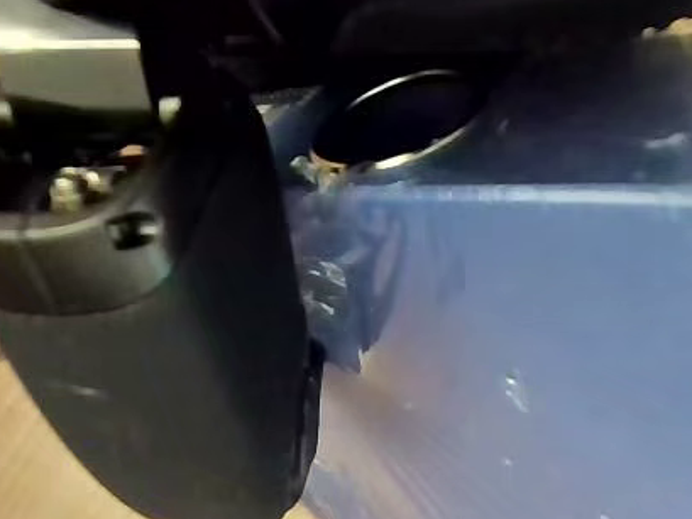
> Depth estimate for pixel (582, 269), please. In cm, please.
Around 6.8 cm.
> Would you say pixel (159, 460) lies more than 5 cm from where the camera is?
yes
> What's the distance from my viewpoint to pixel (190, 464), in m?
About 0.076 m from the camera.
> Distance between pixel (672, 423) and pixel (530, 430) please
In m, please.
Roughly 0.023 m.
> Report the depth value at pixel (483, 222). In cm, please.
Pixel (483, 222) sits about 6.9 cm away.
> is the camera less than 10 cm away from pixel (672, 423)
yes
